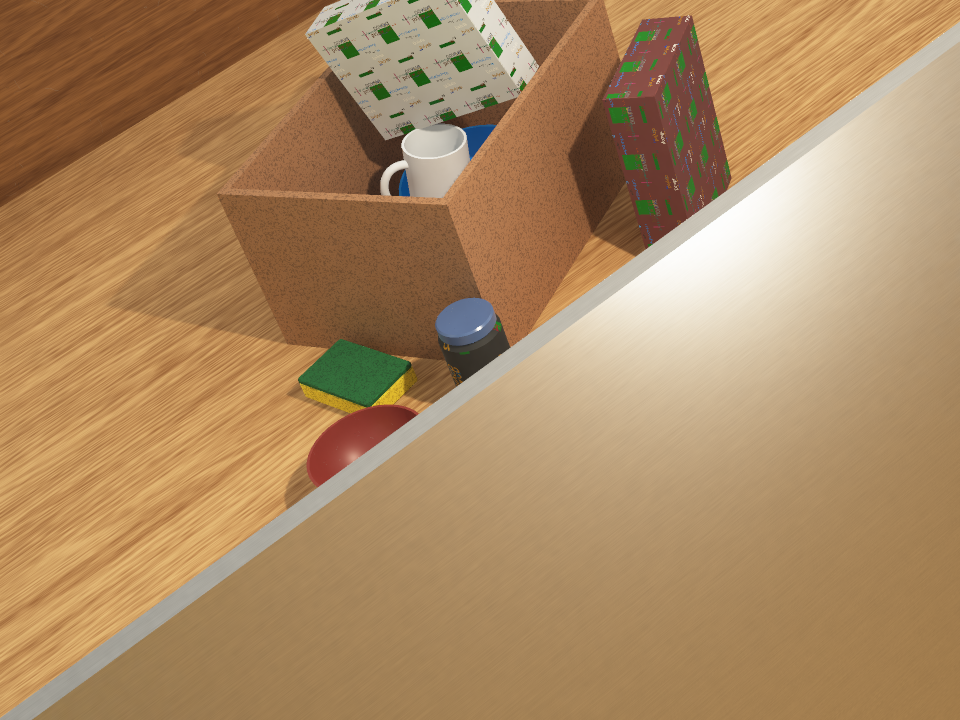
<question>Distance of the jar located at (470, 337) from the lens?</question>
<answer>5.7 ft</answer>
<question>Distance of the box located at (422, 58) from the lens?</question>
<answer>6.3 ft</answer>
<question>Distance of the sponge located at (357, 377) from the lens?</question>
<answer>6.1 ft</answer>
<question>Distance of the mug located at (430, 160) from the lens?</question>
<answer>6.4 ft</answer>
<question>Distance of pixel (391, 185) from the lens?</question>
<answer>7.0 ft</answer>
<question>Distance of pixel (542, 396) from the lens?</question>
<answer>4.1 ft</answer>
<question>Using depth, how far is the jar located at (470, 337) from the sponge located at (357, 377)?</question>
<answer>0.6 ft</answer>
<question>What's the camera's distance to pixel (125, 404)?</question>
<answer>6.6 ft</answer>
